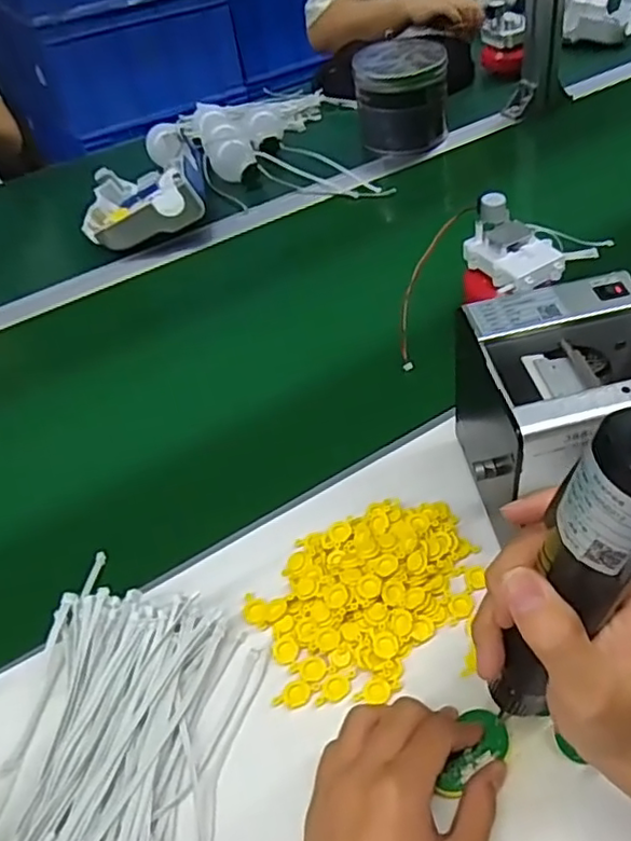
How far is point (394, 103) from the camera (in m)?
0.863
